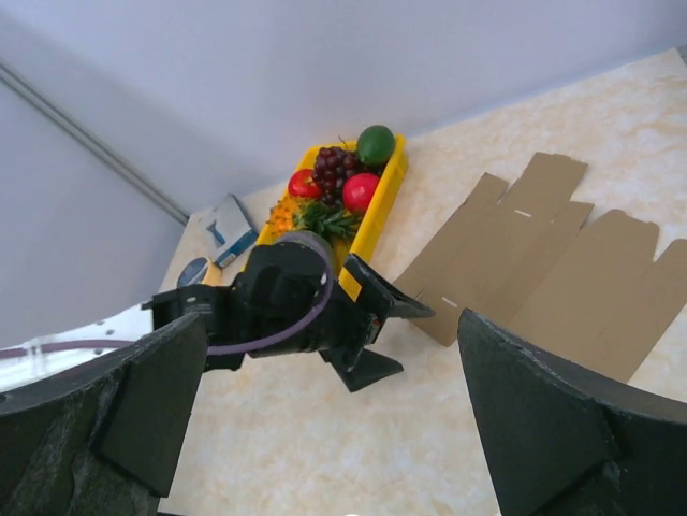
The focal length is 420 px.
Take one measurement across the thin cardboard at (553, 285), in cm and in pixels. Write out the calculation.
Real size ≈ 33.2 cm
Opposite edges: (456, 211), (645, 354)
Apparent size = √((645 − 456)² + (354 − 211)²) = 237 px
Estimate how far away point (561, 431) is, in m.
0.082
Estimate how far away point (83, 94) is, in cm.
89.7
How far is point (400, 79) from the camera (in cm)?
77.5
